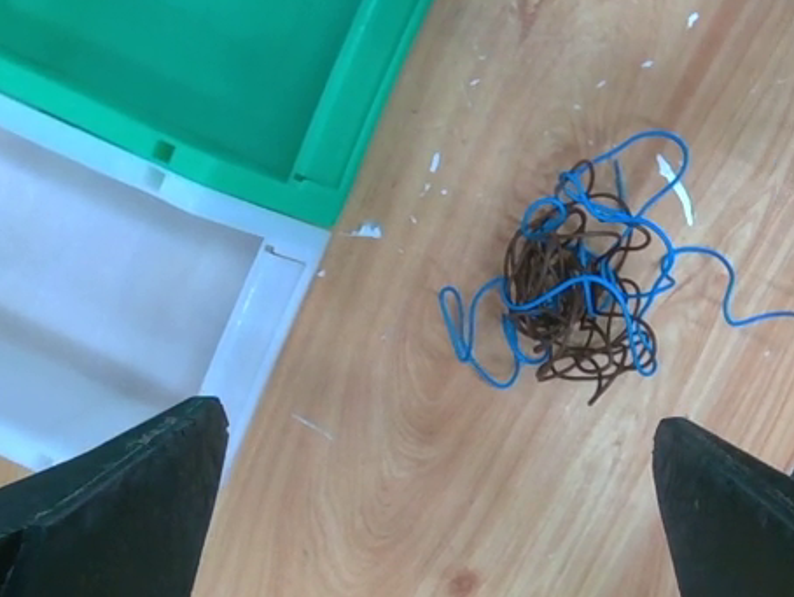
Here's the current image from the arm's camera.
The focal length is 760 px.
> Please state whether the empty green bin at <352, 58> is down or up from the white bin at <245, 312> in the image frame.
up
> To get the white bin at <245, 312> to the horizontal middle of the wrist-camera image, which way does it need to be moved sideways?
right
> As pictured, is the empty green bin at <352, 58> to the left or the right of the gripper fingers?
left
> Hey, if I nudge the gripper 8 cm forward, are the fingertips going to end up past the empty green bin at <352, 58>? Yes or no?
no
